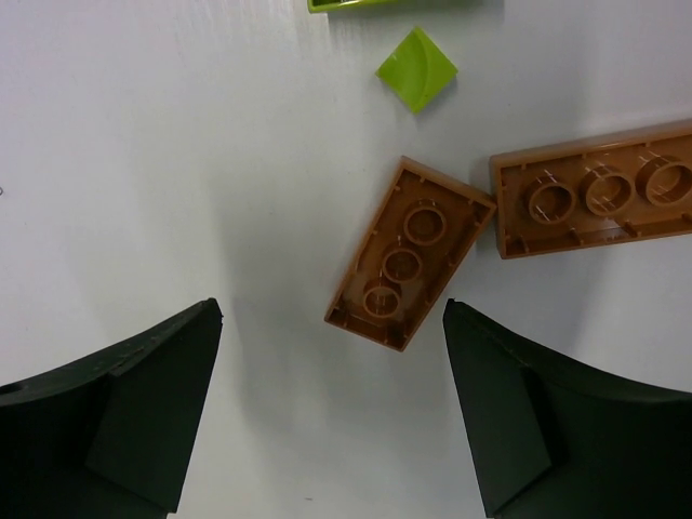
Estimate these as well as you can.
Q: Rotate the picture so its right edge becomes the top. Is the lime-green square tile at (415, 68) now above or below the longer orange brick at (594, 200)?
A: below
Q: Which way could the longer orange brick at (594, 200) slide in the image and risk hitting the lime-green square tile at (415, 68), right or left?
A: left
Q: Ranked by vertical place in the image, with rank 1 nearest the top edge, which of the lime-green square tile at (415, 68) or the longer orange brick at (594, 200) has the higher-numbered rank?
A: the longer orange brick
